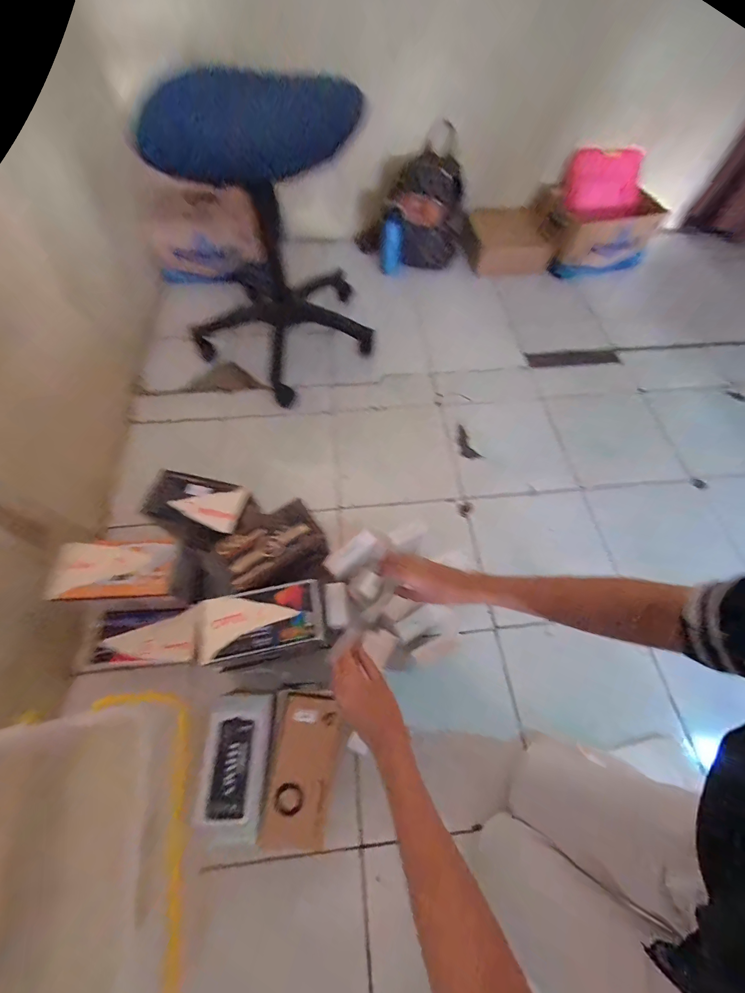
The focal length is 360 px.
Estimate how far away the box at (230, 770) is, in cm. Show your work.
Endpoints: (245, 694), (222, 844)
True span: about 22.6 cm
Span in the image = sqrt((245 - 222)^2 + (844 - 694)^2) = 152 px
Depth = focal length * true span / span in the image = 360 * 22.6 / 152 = 53.5 cm
